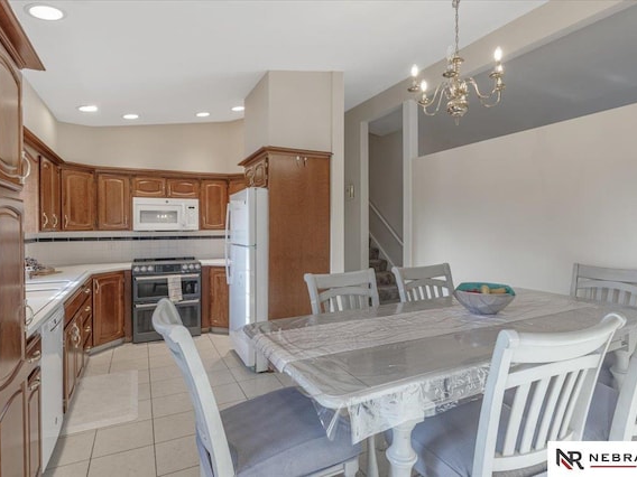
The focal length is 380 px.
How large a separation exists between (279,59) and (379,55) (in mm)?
922

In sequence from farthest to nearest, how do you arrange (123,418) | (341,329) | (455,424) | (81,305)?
(81,305) > (123,418) > (341,329) > (455,424)

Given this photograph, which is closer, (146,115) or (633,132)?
(633,132)

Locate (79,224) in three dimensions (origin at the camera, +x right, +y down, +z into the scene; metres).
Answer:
(-2.65, -0.16, 4.26)

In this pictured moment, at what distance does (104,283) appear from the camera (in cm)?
404

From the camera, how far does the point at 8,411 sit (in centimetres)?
134

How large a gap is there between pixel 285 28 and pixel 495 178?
2.15 meters

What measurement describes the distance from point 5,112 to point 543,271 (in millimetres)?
3356

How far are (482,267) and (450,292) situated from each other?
43.1 inches

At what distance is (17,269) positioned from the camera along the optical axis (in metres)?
1.49

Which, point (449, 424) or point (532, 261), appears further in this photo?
point (532, 261)

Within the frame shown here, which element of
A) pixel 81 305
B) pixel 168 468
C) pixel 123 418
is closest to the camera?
pixel 168 468

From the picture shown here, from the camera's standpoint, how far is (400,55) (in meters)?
3.53

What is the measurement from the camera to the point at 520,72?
4.15 meters

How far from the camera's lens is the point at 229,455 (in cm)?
118

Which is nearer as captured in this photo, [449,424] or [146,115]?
[449,424]

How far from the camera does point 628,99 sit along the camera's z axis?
15.5 feet

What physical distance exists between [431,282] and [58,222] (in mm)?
3756

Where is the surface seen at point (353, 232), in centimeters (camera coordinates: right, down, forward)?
(49, -8, 520)

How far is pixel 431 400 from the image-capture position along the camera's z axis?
1.21m

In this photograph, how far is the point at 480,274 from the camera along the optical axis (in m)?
3.48

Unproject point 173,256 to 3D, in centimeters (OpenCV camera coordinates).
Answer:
(-194, 25, 512)

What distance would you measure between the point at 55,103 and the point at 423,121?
15.3ft
